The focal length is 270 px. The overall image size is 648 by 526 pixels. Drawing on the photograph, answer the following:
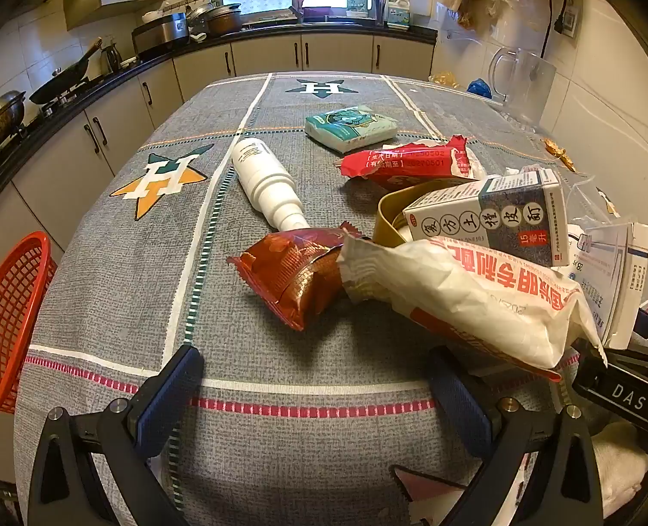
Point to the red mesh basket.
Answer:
(11,321)

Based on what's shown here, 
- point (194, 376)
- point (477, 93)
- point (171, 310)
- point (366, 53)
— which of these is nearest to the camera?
point (194, 376)

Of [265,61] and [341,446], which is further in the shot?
[265,61]

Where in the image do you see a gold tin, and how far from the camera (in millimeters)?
(392, 209), 134 millimeters

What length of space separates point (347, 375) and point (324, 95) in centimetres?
34.7

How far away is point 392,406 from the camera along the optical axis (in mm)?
97

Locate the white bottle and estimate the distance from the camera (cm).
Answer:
(269, 185), 14.5 cm

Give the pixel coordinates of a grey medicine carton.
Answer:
(489, 213)

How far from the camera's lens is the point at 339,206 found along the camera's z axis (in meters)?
0.169

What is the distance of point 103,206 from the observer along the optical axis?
0.170 m

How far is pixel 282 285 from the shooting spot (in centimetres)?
9.2

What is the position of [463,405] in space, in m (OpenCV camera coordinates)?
(0.049, 0.048, 0.072)

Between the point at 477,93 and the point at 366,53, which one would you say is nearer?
the point at 477,93

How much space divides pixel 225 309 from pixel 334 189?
0.109 m

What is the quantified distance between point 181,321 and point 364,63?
147.9cm

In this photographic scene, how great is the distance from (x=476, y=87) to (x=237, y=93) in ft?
2.568

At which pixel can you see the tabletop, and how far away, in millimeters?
(114,286), 125 millimeters

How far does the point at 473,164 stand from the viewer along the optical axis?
0.521ft

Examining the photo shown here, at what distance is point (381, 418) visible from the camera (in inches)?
3.71

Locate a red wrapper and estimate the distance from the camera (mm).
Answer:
[407,161], 134 mm

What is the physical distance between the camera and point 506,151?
24.9 cm

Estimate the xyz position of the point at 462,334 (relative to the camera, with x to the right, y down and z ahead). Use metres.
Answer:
(0.044, 0.022, 0.073)

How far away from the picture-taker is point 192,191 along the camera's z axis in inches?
6.97
